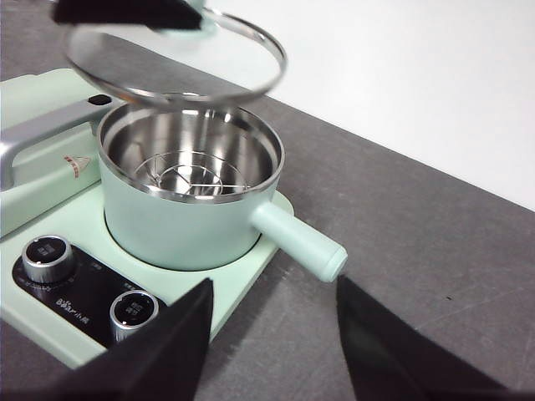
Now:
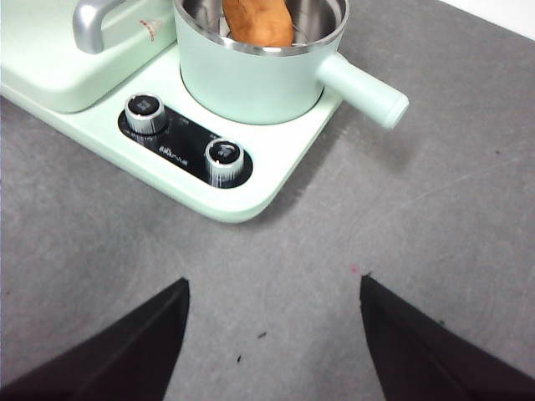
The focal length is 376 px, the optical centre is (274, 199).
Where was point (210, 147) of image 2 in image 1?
[117, 302]
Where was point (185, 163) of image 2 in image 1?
[84, 320]
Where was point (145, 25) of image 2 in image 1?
[70, 161]
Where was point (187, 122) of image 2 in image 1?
[100, 267]
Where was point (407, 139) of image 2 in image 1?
[354, 282]
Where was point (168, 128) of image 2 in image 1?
[74, 275]
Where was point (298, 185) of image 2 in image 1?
[231, 338]
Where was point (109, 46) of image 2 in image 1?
[22, 182]
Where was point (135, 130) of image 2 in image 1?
[32, 279]
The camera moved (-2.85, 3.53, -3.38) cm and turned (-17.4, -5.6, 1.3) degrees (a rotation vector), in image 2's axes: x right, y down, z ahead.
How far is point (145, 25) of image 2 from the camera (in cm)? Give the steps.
In image 1: (70, 161)
Lens distortion: small
Corrected for the turn = (70, 161) rotated by (17.4, 5.6, -1.3) degrees = (100, 48)
Parallax in x = 100 − 145 = -45 px
Pixels from centre = 100 − 274 = -174 px
Depth = (focal length × move right − pixels from centre × move ahead) / parallax = (376 × (-2.85) − (-174) × (-3.38)) / (-45) = (-1071.6 − 588.12) / (-45) = -1659.72 / (-45) = 36.9 cm
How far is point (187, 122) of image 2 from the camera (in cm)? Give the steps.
In image 1: (100, 267)
Lens distortion: small
Corrected for the turn = (100, 267) rotated by (17.4, 5.6, -1.3) degrees = (145, 155)
Parallax in x = 145 − 187 = -42 px
Pixels from centre = 145 − 274 = -129 px
Depth = (focal length × move right − pixels from centre × move ahead) / parallax = (376 × (-2.85) − (-129) × (-3.38)) / (-42) = (-1071.6 − 436.02) / (-42) = -1507.62 / (-42) = 35.9 cm
